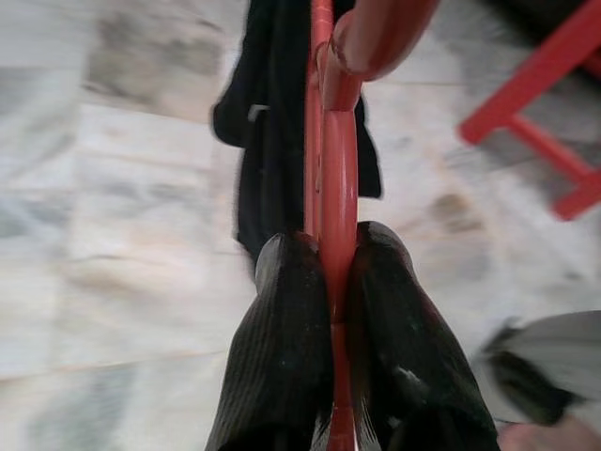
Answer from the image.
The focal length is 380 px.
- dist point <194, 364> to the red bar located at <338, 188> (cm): 69
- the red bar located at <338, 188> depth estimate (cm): 8
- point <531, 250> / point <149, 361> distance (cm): 83
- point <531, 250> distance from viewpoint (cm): 85
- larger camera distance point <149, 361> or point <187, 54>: point <187, 54>
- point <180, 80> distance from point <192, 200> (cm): 30
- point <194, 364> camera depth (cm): 68
